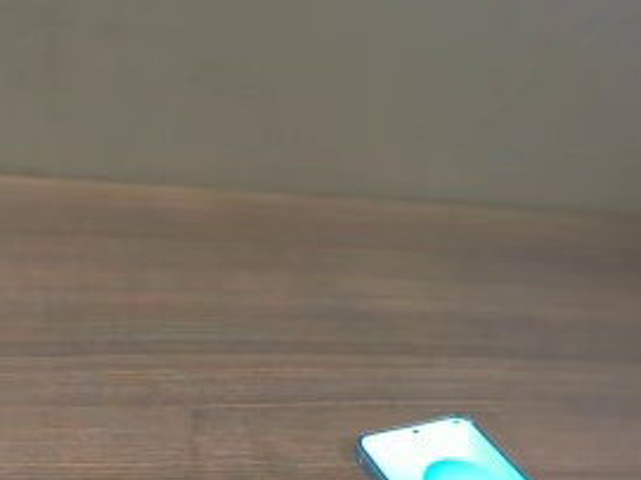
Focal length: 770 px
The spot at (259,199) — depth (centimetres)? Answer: 64cm
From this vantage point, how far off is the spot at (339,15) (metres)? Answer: 0.60m
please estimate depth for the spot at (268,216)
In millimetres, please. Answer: 611mm
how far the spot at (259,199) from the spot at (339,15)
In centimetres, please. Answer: 16cm
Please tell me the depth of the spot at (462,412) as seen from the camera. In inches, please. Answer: 17in
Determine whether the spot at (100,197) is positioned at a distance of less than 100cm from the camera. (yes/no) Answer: yes
